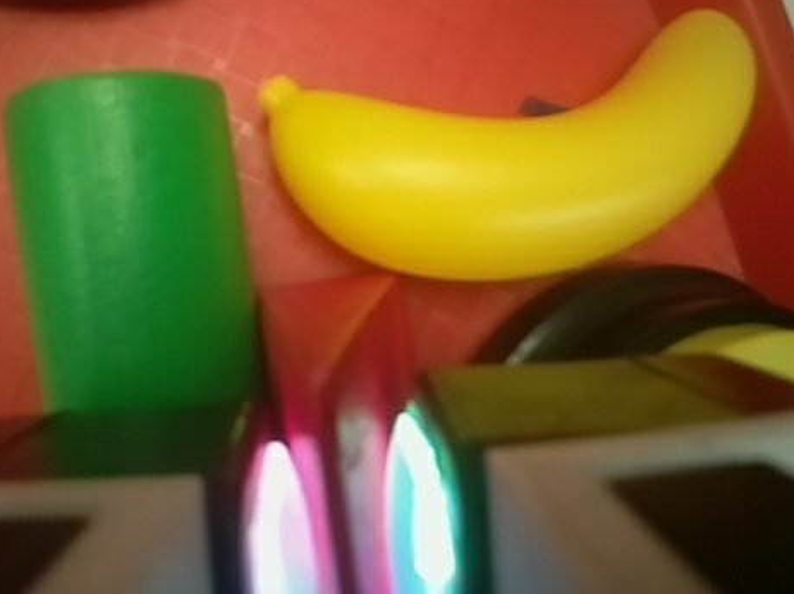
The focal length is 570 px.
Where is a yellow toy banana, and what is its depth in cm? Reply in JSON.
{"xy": [511, 179], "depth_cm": 8.5}
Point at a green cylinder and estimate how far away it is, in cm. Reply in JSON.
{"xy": [131, 239], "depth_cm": 6.9}
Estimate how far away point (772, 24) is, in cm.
10.0
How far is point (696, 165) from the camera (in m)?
0.089
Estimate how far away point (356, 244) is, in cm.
8.9
